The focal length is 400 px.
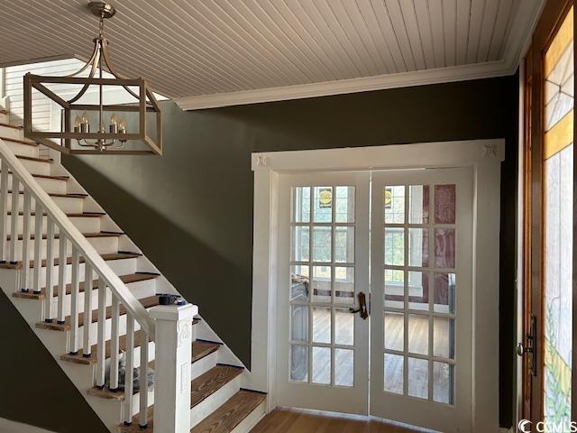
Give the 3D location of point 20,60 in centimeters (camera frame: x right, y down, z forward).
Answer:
(-186, -108, 278)

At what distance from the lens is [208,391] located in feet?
9.93

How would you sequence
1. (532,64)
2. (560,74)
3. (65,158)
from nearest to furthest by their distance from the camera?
(560,74) < (532,64) < (65,158)

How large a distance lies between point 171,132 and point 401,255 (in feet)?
7.67

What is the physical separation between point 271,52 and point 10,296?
245cm

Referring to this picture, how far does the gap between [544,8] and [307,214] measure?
2.10 metres

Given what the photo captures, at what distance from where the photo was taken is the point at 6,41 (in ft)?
8.13

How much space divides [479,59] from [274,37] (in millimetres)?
1390

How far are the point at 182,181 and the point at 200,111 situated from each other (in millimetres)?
659

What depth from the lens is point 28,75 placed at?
1576 mm

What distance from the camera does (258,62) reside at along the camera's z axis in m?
2.76

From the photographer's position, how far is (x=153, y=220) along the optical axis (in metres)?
3.80

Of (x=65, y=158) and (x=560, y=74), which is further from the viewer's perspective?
(x=65, y=158)

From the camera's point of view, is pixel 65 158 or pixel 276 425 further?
pixel 65 158

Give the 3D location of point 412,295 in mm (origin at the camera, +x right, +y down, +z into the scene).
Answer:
(947, 602, 3064)

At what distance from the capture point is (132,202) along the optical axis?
12.8ft

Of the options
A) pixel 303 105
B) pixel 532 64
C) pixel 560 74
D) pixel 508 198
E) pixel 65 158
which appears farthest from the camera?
pixel 65 158

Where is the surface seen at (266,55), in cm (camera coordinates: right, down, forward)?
(-15, -106, 264)

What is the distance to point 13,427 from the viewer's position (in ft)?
9.77

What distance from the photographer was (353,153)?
314 centimetres

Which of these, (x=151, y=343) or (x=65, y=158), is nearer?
(x=151, y=343)

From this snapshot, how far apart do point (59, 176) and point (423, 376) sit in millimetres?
3920

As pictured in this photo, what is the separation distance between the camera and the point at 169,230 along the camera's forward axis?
3.74 metres
